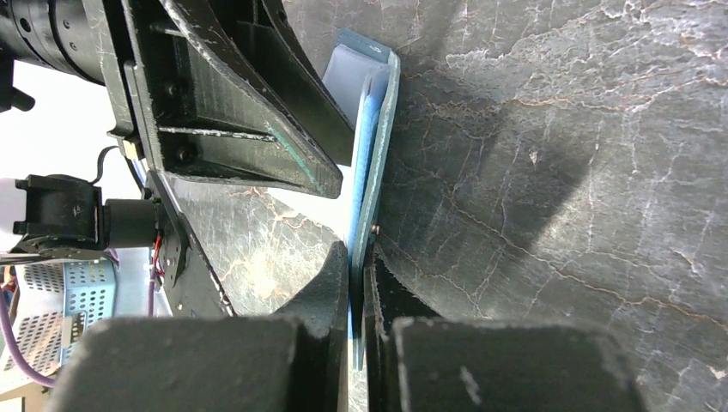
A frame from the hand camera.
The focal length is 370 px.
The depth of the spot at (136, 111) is 0.154 m.
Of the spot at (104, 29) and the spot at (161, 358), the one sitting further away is the spot at (104, 29).
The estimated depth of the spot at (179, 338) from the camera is 0.033 m.
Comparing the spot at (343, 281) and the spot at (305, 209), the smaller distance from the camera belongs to the spot at (343, 281).
